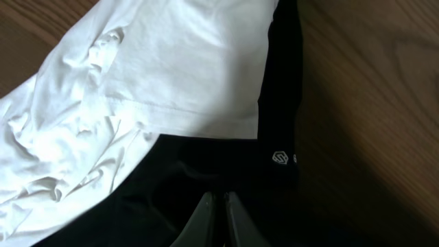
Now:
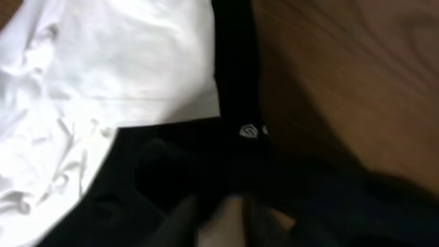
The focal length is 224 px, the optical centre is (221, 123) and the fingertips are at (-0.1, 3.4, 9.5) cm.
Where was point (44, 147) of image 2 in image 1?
[88, 140]
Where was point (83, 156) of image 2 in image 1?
[120, 154]
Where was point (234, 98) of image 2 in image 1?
[272, 124]
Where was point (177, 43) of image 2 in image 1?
[231, 64]
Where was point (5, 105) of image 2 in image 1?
[60, 94]
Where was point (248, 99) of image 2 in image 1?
[284, 128]
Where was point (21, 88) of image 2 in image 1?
[78, 81]
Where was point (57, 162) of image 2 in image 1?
[96, 157]
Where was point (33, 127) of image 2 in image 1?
[81, 120]
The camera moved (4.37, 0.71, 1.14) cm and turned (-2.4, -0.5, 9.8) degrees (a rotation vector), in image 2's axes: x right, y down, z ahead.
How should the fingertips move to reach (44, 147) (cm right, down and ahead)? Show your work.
Match in image 1: (88, 140)
Lens distortion: small
With the camera's turn undone = (88, 140) rotated by (2.4, 0.5, -9.8) degrees = (95, 153)
Disparity in x = 95 - 44 = 51 px
Pixels from centre = 95 - 221 = -126 px
Depth = (focal length * move right - pixels from centre * move ahead) / disparity = (224 * 4.37 - (-126) * 1.14) / 51 = (978.88 - (-143.64)) / 51 = 1122.52 / 51 = 22.0 cm
Right of the camera: about -17.6 cm
Down from the camera: about 2.3 cm
From the fingertips = (right, down, depth) - fingertips = (-17.6, 2.3, 22.0) - (-0.1, 3.4, 9.5) = (-17.5, -1.1, 12.5) cm
Between the fingers? no
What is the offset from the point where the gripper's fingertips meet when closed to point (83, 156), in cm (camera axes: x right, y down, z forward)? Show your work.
Match in image 1: (120, 154)
Lens distortion: small
With the camera's turn undone = (120, 154) rotated by (2.4, 0.5, -9.8) degrees = (129, 161)
Disparity in x = 129 - 83 = 46 px
Pixels from centre = 129 - 221 = -92 px
Depth = (focal length * move right - pixels from centre * move ahead) / disparity = (224 * 4.37 - (-92) * 1.14) / 46 = (978.88 - (-104.88)) / 46 = 1083.76 / 46 = 23.6 cm
Right of the camera: about -14.8 cm
Down from the camera: about 3.5 cm
From the fingertips = (right, down, depth) - fingertips = (-14.8, 3.5, 23.6) - (-0.1, 3.4, 9.5) = (-14.7, 0.1, 14.1) cm
Between the fingers? no
